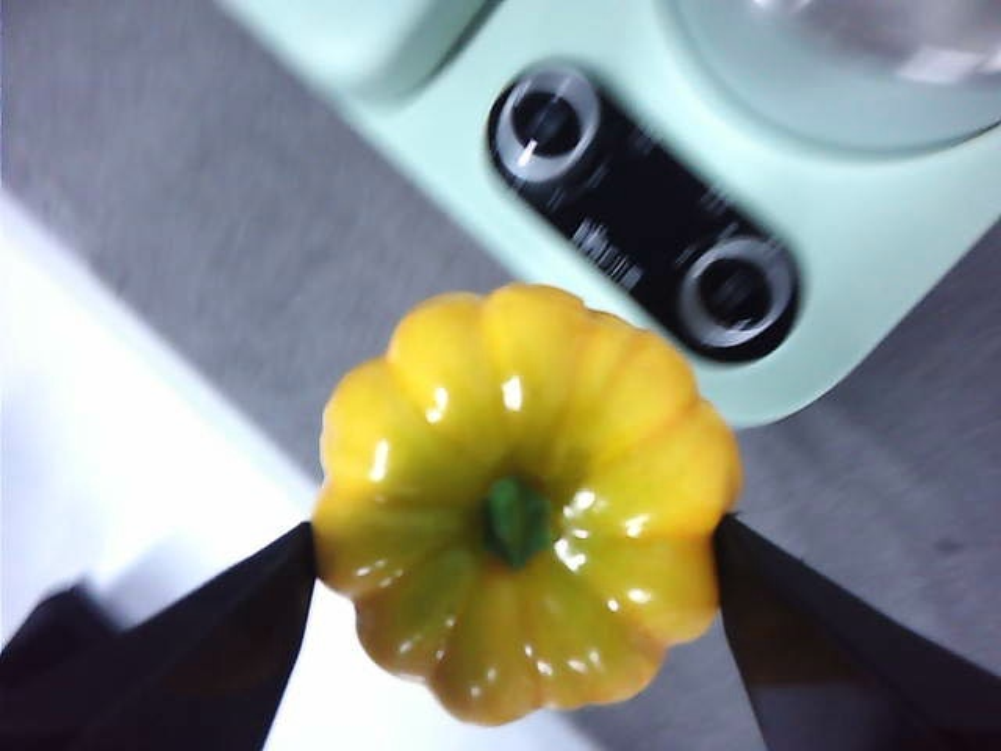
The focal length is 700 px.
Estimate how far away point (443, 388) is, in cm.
11.1
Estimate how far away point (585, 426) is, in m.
0.113
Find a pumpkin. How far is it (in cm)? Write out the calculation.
Position in the image: (526, 496)
Endpoints: (504, 722), (547, 286)
Apparent size = √((547 - 504)² + (722 - 286)²) = 438 px
Physical size ≈ 6.9 cm
Depth = focal length × physical size / apparent size = 700 × 6.9 / 438 = 11.0 cm
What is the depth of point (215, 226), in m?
0.345
